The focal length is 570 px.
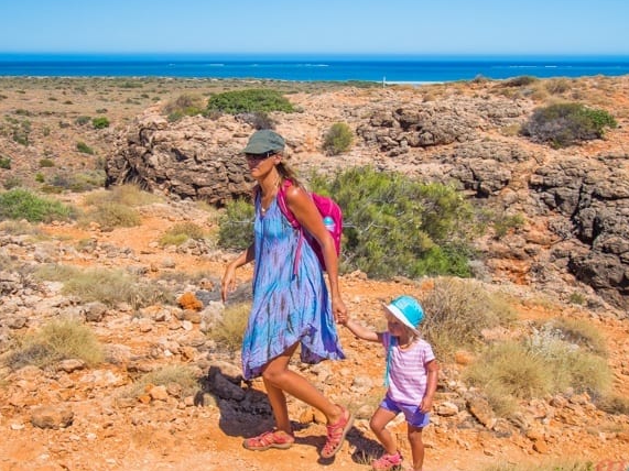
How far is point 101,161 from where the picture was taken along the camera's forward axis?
2615cm

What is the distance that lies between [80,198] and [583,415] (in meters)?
13.0

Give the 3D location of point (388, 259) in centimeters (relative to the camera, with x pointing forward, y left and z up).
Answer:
(942, -119, -38)

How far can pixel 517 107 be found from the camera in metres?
18.2

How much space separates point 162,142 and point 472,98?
10295mm

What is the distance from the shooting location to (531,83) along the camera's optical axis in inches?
816

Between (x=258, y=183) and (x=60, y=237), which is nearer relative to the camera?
(x=258, y=183)

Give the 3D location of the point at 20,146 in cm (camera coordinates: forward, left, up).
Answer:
(2634, 1395, 421)

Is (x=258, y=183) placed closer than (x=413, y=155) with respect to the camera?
Yes

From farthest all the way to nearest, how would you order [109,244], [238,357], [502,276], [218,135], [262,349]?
[218,135], [502,276], [109,244], [238,357], [262,349]

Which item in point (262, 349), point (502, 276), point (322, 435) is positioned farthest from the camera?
point (502, 276)

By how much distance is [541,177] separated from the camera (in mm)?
14754

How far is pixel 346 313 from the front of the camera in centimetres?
321

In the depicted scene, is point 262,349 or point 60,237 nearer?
point 262,349

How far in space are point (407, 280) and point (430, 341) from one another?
2964 mm

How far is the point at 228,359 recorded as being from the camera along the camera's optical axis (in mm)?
4984

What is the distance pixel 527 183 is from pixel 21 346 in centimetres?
1301

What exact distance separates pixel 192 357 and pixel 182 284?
233 centimetres

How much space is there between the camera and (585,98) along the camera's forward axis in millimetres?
18815

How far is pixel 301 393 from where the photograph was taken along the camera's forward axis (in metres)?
3.28

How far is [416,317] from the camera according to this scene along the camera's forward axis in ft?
10.2

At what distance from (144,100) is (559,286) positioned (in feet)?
141

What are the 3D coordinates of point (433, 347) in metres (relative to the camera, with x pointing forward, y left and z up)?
(5.47, -1.11, -1.05)
